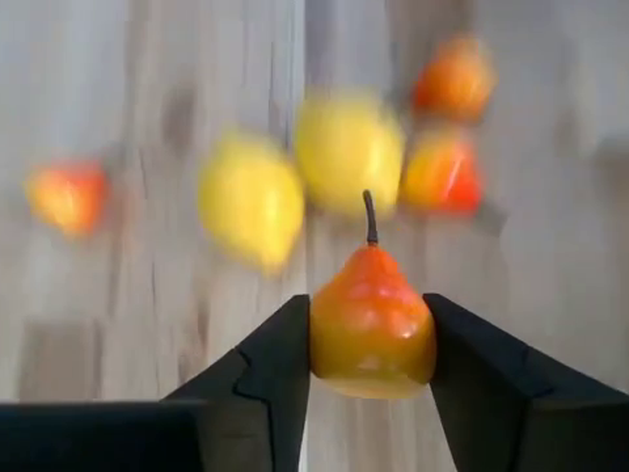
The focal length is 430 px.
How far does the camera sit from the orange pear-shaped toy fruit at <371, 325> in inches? 3.5
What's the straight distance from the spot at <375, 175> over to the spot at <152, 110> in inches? 5.0
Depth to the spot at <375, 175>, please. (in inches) 6.5
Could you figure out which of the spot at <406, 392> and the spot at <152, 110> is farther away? spot at <152, 110>
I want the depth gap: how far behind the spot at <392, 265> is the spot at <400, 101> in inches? 4.2
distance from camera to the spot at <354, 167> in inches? 6.5
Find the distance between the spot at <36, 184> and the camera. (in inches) 7.4
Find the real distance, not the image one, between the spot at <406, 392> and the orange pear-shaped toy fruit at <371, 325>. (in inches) 0.7
